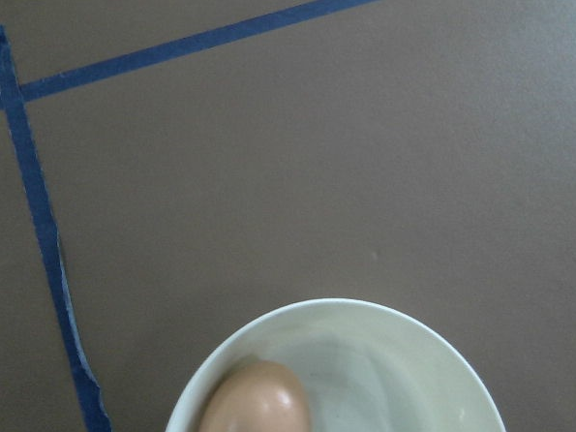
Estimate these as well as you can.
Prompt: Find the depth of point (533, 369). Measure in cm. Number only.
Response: 20.7

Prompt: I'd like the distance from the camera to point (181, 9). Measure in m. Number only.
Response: 0.242

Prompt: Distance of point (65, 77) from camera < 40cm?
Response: Yes.

